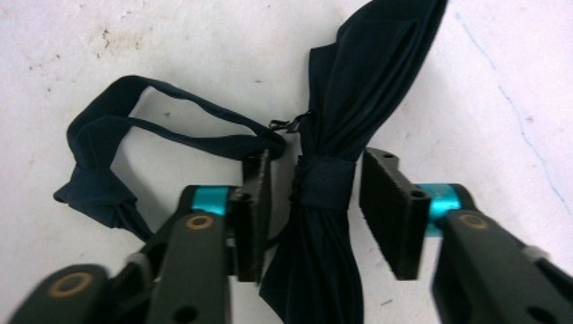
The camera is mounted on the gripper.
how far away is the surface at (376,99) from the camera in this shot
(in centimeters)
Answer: The estimated depth of the surface at (376,99) from the camera is 8.8 centimeters.
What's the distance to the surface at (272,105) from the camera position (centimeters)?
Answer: Measured from the camera, the surface at (272,105) is 11.6 centimeters away.
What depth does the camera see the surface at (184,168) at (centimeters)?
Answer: The surface at (184,168) lies at roughly 11.7 centimeters from the camera.
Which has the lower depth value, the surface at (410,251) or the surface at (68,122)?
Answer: Between the surface at (410,251) and the surface at (68,122), the lens is nearest to the surface at (410,251).
